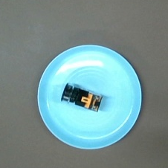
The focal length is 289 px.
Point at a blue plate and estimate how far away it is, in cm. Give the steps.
Location: (86, 128)
Edges: (89, 44), (89, 149)
Size in pixels = 149 - 44 = 105 px
Actual size ≈ 18.7 cm
Depth = focal length * actual size / size in pixels = 289 * 18.7 / 105 = 51.5 cm
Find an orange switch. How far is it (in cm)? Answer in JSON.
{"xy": [83, 97], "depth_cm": 49.1}
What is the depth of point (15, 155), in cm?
53.5
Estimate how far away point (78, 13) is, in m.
0.53
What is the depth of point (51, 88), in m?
0.53
